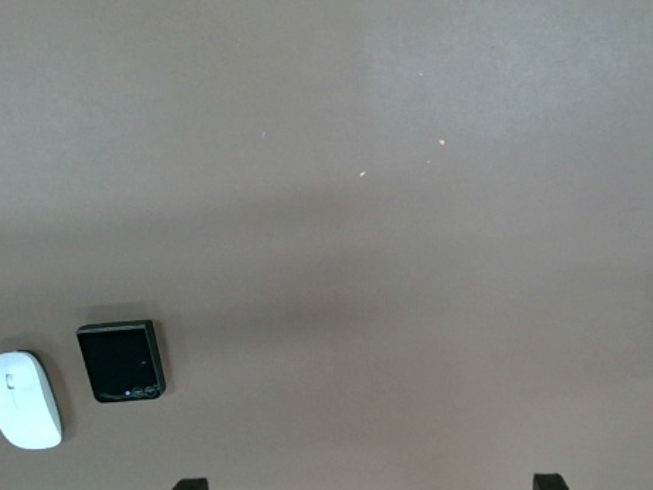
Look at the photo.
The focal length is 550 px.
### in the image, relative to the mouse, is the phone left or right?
right

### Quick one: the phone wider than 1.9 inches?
Yes.

